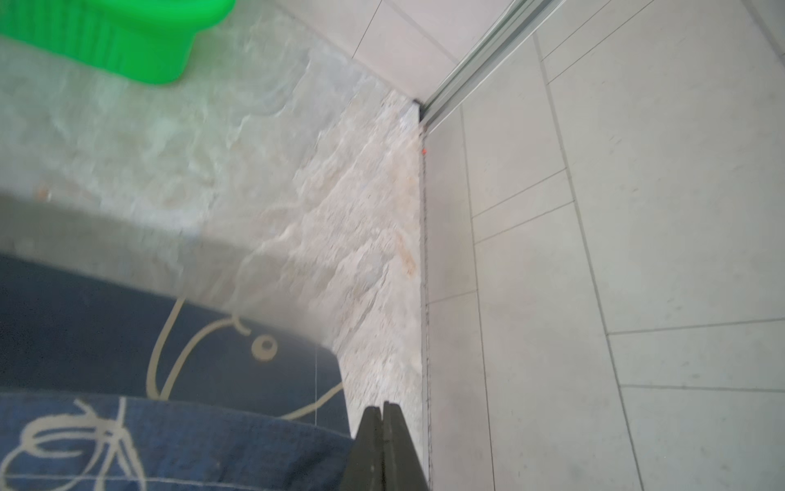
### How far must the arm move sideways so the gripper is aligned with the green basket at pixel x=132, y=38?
left by 0.178 m

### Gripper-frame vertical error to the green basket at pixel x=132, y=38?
up by 0.130 m

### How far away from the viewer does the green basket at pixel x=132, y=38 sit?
0.194 m

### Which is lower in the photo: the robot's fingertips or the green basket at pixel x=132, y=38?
the robot's fingertips

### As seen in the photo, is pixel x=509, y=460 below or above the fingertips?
below

